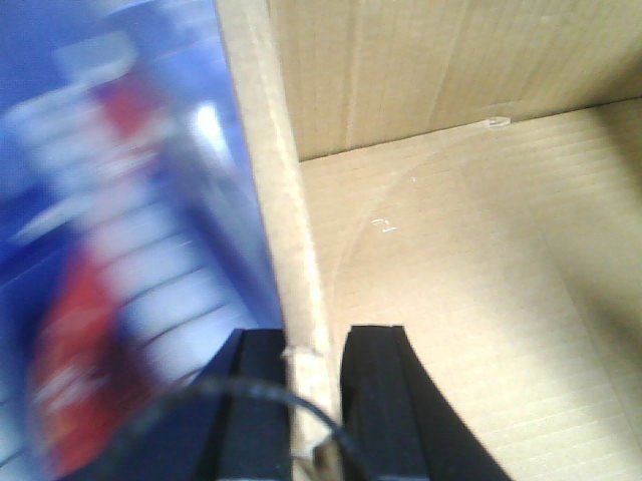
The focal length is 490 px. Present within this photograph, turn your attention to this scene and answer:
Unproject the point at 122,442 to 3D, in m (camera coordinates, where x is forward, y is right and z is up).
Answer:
(0.069, -0.025, -0.031)

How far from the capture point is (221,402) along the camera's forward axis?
0.266ft

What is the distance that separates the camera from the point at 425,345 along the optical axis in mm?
285

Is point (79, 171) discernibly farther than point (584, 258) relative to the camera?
Yes

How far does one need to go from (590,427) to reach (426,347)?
92mm

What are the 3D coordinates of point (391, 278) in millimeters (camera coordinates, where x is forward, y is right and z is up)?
(294, 50, -35)

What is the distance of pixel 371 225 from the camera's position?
306 millimetres

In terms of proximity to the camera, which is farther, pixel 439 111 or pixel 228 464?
pixel 439 111

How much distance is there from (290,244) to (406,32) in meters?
0.175

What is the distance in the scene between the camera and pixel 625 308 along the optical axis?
0.953ft

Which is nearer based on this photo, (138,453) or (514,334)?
(138,453)

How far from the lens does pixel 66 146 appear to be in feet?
1.310

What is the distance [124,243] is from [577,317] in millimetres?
299

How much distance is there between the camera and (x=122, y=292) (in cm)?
33.8

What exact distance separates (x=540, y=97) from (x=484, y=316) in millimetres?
146

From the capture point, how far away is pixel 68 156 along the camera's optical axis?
0.396 m

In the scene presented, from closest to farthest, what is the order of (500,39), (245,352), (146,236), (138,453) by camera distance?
(138,453)
(245,352)
(500,39)
(146,236)

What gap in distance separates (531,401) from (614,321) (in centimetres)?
7.0

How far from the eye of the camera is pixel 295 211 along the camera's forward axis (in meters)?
0.106

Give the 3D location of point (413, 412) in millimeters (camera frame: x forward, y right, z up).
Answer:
(80, 17, -31)

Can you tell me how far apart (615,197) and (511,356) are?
0.128 metres

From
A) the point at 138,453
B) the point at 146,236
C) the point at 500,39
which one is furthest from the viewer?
the point at 146,236

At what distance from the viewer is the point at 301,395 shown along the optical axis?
84 mm
